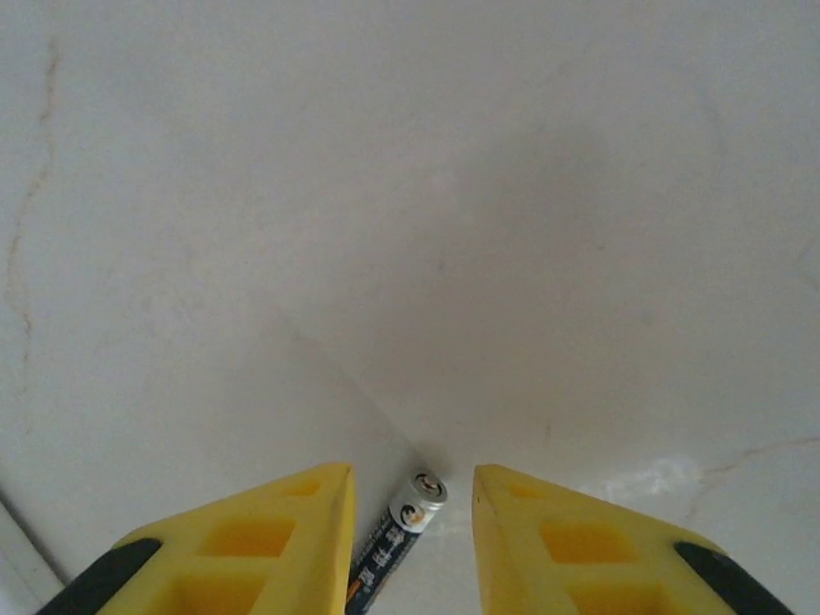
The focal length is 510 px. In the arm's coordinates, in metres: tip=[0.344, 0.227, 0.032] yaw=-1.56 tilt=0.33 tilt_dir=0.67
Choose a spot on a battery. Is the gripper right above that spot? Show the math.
Battery: pixel (419, 499)
Going straight down, the gripper lands at: (431, 444)
Gap right in the picture ≈ -0.001 m
Gap up in the picture ≈ -0.011 m
Picture right, in the arm's axes = (cos(yaw), sin(yaw)) = (cos(-1.56), sin(-1.56)) = (0.011, -1.000)
Picture up, in the arm's axes = (-sin(yaw), cos(yaw)) = (1.000, 0.011)
Move = gap right × picture right + gap up × picture up = -0.001 × (0.011, -1.000) + (-0.011) × (1.000, 0.011) = (-0.011, 0.001) m
Goal = tip + move = (0.344, 0.227) + (-0.011, 0.001) = (0.333, 0.228) m
Distance to move = √((-0.011)² + 0.001²) = 0.011 m
Lined up (within 0.02 m)? 0.011 < 0.02, so yes
